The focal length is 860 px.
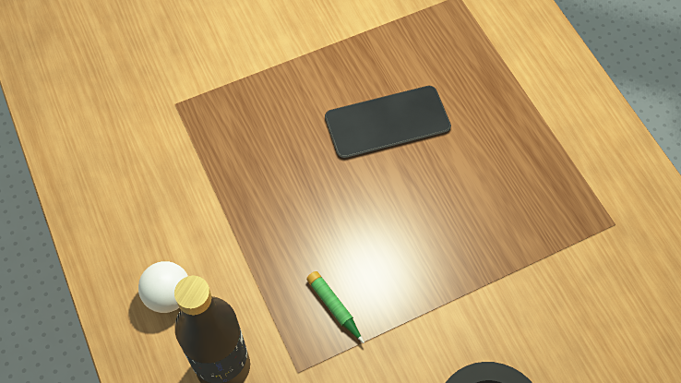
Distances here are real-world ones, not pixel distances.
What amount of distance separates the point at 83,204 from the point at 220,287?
20.1 centimetres

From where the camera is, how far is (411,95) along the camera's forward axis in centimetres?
110.0

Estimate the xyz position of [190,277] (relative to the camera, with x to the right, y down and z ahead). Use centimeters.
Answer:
(-13.0, 7.5, 75.0)

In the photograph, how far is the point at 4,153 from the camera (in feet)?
6.188

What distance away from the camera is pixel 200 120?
42.96 inches

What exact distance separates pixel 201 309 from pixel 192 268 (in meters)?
0.260

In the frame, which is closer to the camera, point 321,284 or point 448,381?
point 448,381

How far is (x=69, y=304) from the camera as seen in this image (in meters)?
1.730

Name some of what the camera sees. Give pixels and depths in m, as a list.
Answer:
- ball (161, 286): 0.933 m
- marker (333, 304): 0.965 m
- phone (387, 122): 1.081 m
- bottle (210, 336): 0.796 m

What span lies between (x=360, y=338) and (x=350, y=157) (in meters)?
0.232

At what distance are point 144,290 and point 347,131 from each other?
0.318m

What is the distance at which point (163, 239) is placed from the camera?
101.8 cm

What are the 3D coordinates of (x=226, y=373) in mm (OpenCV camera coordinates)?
(-116, 185, 878)

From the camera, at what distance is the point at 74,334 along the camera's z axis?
1702mm

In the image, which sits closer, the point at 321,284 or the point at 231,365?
the point at 231,365

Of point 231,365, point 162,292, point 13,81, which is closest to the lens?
point 231,365

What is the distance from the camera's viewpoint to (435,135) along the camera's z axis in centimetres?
107.7

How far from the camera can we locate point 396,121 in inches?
42.60
